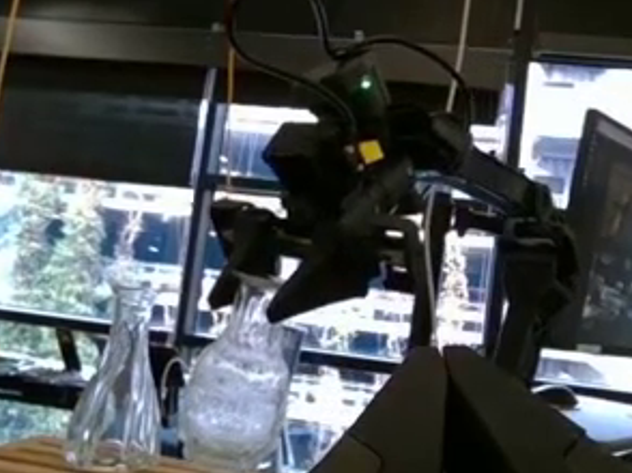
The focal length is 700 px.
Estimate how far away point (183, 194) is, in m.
3.406
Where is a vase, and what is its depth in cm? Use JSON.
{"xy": [233, 407], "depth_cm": 48.0}
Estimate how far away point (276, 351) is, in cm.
48.6
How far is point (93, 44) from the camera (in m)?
3.427
